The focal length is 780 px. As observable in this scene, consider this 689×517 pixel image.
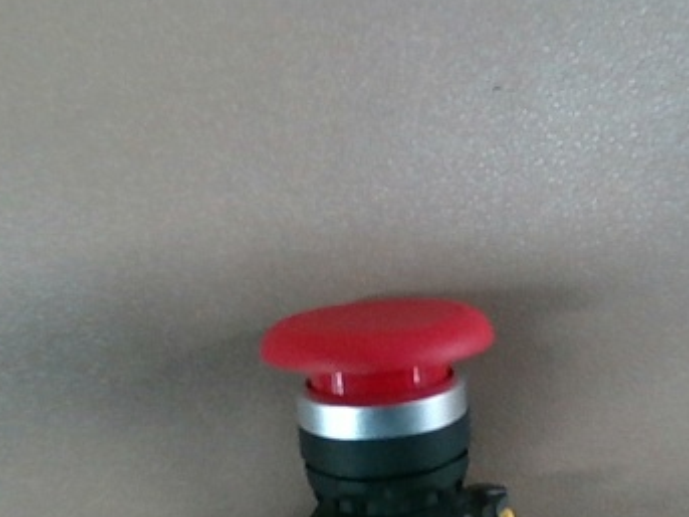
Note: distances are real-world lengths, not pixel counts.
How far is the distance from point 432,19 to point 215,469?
0.096m

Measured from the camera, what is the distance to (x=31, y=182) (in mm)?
159

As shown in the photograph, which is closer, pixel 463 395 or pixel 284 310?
pixel 463 395

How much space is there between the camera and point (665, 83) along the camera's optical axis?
0.139 m

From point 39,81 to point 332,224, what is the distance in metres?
0.061

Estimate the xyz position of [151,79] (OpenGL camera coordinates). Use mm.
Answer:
(-35, 33, -155)

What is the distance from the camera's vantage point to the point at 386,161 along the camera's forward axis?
14.8 centimetres

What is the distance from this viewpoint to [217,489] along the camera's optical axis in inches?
6.19

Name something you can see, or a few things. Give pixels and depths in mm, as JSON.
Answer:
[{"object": "red button", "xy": [382, 431], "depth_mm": 127}]

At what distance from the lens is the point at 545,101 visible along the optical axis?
143 mm

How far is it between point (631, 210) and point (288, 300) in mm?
68

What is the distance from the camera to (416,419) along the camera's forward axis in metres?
0.127

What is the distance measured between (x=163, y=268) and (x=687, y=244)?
0.329ft

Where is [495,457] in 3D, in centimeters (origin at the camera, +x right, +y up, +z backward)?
(3.0, -3.9, -14.8)

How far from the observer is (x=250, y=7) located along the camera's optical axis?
0.495 ft

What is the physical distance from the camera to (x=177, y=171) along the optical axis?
15.5 centimetres
